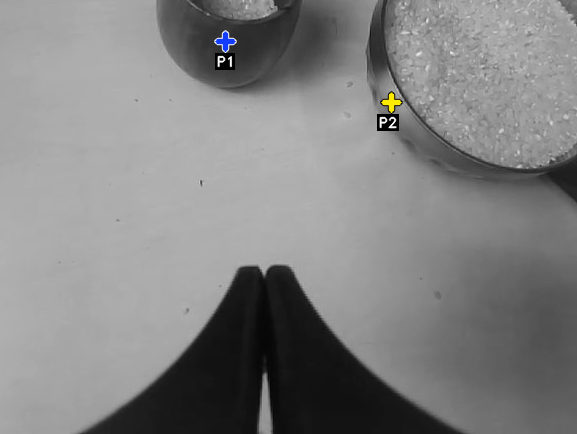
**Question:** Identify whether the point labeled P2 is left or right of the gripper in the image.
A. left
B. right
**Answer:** B. right

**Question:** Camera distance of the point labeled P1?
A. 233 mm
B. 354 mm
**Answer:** A. 233 mm

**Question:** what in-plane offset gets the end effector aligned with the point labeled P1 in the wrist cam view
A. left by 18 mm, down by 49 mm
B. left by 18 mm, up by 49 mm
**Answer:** B. left by 18 mm, up by 49 mm

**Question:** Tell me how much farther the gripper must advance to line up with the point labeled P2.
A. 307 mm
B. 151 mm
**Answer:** B. 151 mm

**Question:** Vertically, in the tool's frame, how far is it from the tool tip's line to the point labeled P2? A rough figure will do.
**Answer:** up by 17 mm

